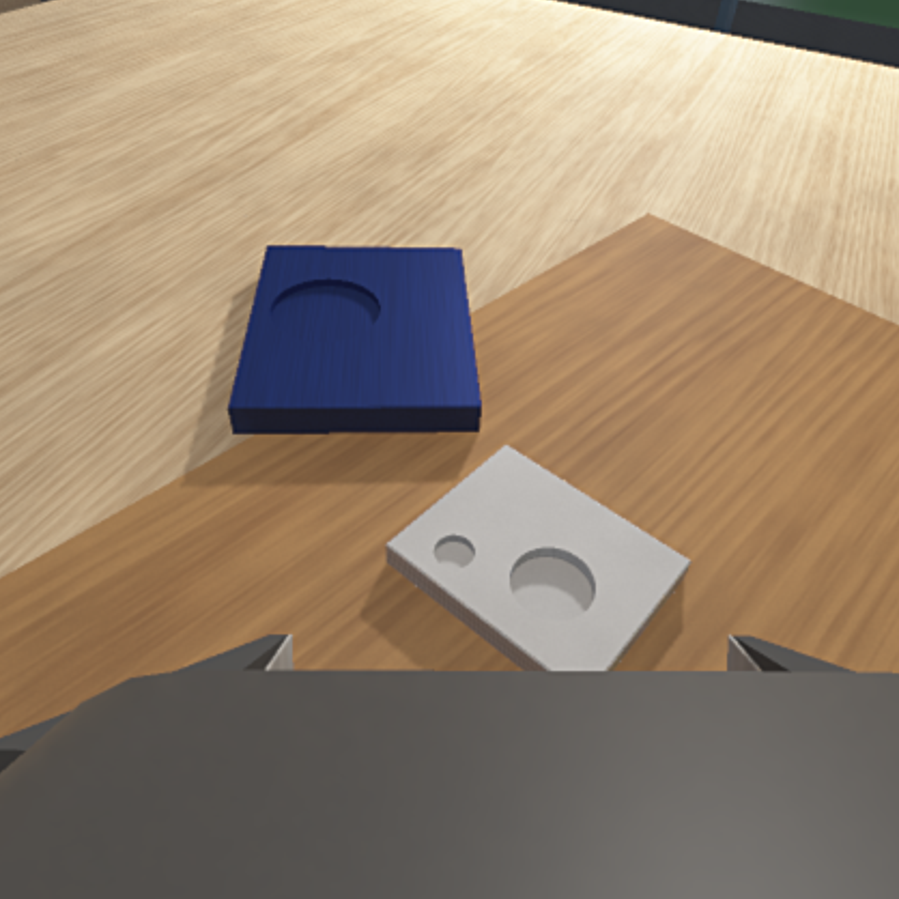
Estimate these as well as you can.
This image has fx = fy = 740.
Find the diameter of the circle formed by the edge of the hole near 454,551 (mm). 11
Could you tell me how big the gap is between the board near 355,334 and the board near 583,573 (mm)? 15
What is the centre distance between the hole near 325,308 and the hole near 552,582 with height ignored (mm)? 136
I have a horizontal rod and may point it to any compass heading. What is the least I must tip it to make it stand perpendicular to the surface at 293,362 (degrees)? 90
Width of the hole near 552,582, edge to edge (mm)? 23
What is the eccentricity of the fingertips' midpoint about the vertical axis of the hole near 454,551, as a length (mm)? 45
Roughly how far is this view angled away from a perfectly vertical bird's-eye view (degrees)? 44
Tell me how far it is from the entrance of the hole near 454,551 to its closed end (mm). 3
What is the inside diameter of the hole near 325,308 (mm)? 40
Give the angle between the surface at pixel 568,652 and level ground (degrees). 0
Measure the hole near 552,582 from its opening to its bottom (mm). 4
